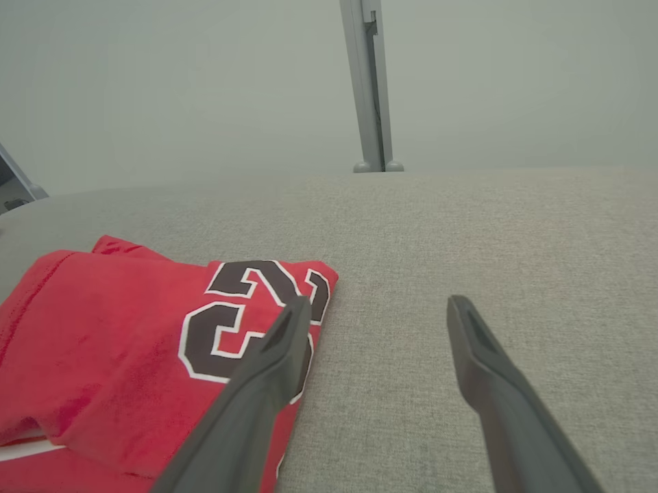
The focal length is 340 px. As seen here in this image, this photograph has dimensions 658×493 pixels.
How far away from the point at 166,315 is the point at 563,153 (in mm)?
729

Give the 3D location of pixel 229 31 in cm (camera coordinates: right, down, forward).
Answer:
(-18.2, -39.4, 67.4)

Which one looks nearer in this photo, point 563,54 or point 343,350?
point 343,350

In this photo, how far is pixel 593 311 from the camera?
191mm

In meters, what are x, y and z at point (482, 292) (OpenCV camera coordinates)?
(0.105, 0.032, 0.219)

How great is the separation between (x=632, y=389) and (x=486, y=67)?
23.12 inches

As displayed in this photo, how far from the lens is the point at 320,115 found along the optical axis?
0.72m

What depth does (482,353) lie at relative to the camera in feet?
0.25

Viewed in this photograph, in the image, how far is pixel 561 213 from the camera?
27.9cm

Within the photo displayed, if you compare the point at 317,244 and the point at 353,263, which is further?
the point at 317,244

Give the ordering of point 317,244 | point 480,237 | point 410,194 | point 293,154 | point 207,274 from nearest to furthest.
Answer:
point 207,274
point 480,237
point 317,244
point 410,194
point 293,154

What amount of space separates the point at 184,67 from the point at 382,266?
69.2 centimetres

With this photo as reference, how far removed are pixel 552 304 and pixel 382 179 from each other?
0.25 m

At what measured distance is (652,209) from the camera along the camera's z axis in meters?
0.27

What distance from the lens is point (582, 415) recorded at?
0.15 meters

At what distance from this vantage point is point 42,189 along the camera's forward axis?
3.530ft

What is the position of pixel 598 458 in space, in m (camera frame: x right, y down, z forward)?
(0.124, 0.098, 0.132)

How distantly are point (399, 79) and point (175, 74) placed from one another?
18.05 inches

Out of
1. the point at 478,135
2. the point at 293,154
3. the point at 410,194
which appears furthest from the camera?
the point at 293,154

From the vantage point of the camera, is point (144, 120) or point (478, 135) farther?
point (144, 120)

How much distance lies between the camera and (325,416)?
0.18 metres

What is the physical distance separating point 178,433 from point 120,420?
0.101ft

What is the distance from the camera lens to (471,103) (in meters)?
0.62
